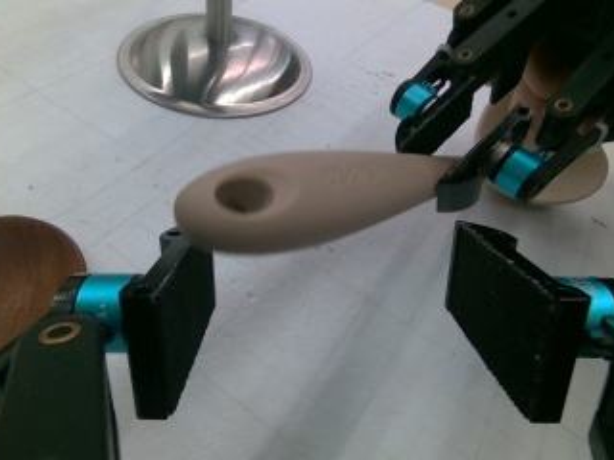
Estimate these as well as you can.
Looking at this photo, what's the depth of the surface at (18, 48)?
29.2 cm

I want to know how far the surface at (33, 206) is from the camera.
21.2 cm

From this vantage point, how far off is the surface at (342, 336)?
19.8 cm

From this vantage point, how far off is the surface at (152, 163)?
24.6 cm

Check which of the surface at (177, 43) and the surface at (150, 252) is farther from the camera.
The surface at (177, 43)

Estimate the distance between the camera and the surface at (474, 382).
19.6 cm

